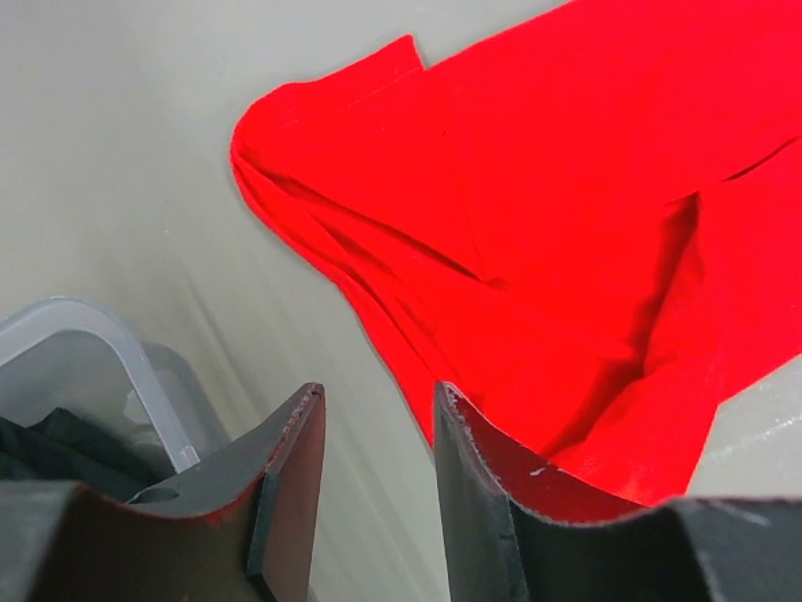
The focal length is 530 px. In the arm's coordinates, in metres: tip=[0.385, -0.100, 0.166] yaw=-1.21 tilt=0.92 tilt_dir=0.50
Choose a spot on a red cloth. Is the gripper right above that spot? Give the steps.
Red cloth: at (500, 200)
Spot straight below the gripper: (427, 372)
Offset right in the picture ≈ 0.039 m
Offset up in the picture ≈ 0.088 m
Picture right, in the arm's axes = (cos(yaw), sin(yaw)) = (cos(-1.21), sin(-1.21)) = (0.353, -0.936)
Picture up, in the arm's axes = (-sin(yaw), cos(yaw)) = (0.936, 0.353)
Move = offset right × picture right + offset up × picture up = 0.039 × (0.353, -0.936) + 0.088 × (0.936, 0.353) = (0.096, -0.005) m
Target = tip + move = (0.385, -0.100) + (0.096, -0.005) = (0.481, -0.105) m
Length of the move = √(0.096² + (-0.005)²) = 0.096 m
Lined up (within 0.02 m)? 0.096 ≥ 0.02, so no
